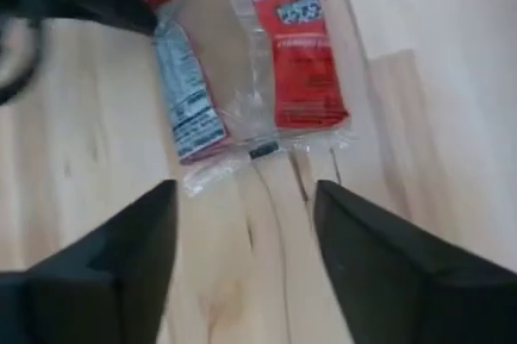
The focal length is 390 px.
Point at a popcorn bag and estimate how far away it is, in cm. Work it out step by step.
Location: (245, 54)
Endpoints: (157, 60), (324, 20)
Size in the image = sqrt((324 - 157)**2 + (60 - 20)**2) = 172 px
Physical size ~ 11.3 cm
Distance = focal length * physical size / size in the image = 390 * 11.3 / 172 = 25.6 cm
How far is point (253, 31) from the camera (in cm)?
24.4
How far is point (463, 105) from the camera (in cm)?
20.0
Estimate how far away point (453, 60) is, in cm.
20.6
